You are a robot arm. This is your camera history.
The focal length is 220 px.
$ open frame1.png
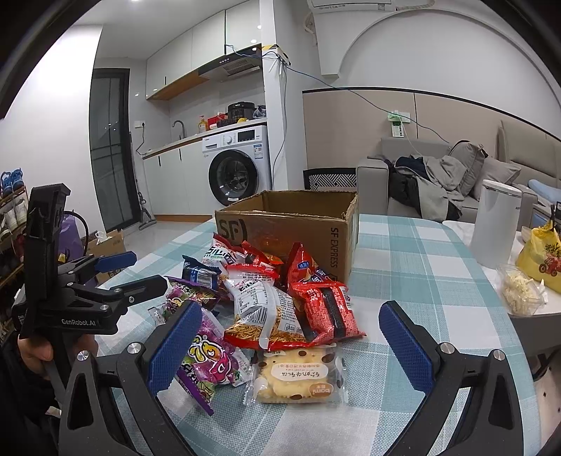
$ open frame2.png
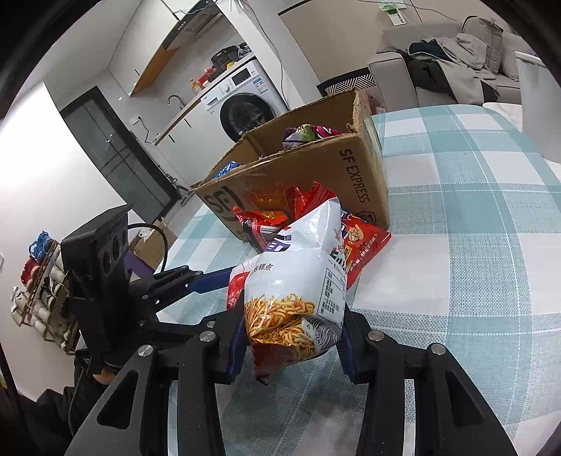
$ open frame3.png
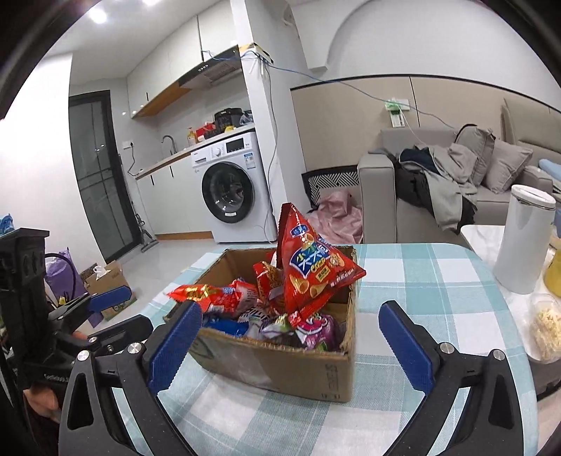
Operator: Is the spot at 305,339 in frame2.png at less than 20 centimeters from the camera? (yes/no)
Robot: yes
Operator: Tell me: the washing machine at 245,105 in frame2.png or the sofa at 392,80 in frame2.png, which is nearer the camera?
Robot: the sofa
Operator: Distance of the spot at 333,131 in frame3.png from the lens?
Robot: about 158.6 centimeters
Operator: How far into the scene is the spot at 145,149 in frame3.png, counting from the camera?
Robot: about 205.4 centimeters
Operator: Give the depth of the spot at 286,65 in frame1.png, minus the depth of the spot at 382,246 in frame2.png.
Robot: 107.5 centimeters
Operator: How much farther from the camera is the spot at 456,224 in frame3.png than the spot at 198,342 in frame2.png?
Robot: 85.2 centimeters
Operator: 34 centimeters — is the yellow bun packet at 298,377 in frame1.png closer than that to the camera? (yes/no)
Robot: yes
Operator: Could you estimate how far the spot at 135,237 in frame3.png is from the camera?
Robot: about 216.4 centimeters
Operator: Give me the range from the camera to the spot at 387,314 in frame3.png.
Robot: about 9.7 centimeters
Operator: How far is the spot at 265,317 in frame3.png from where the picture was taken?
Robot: about 24.2 centimeters
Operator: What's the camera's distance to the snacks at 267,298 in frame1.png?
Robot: about 19.0 centimeters
